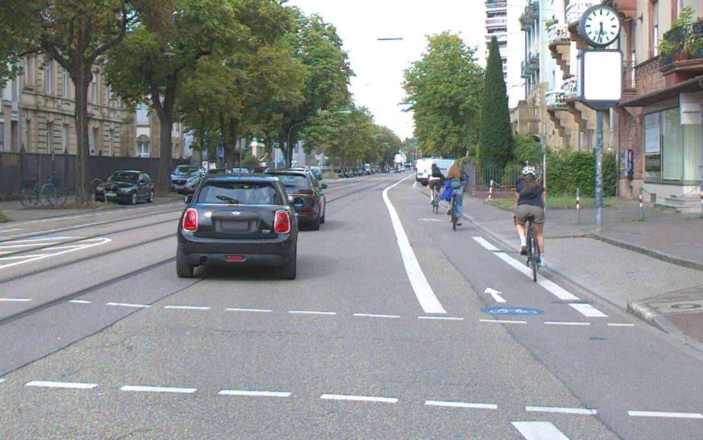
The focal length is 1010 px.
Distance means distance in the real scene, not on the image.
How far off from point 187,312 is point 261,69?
5764cm

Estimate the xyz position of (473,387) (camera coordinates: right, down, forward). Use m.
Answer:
(0.90, 1.17, 7.48)

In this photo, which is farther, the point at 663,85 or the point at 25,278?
the point at 663,85

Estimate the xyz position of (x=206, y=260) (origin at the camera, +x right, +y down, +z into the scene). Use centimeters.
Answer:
(-193, 52, 1355)

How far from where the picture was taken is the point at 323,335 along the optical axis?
9.67m

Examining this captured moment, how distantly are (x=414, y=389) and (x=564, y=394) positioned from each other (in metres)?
1.07

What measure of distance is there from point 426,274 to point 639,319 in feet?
15.8

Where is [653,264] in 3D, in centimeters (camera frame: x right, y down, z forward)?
(497, 70, 1659)

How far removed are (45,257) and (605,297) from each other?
9.39 metres

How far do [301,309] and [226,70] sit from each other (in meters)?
51.4

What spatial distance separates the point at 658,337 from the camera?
31.9ft

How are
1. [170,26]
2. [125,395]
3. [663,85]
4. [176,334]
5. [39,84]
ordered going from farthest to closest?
[39,84], [170,26], [663,85], [176,334], [125,395]

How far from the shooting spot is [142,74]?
166ft

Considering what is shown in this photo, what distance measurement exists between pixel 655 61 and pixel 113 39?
24056 mm

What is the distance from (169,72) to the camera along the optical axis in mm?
50641

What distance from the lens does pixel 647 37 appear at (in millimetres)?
37510

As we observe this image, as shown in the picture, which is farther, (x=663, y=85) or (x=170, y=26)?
(x=170, y=26)

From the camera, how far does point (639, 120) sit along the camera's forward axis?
3914 cm

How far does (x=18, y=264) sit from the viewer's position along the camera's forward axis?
16.0 metres

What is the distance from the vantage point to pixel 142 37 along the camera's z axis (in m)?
47.6

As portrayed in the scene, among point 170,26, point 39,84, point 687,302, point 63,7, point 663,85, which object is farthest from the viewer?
point 39,84

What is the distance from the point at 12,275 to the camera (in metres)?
14.4

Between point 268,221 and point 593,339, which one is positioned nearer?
point 593,339
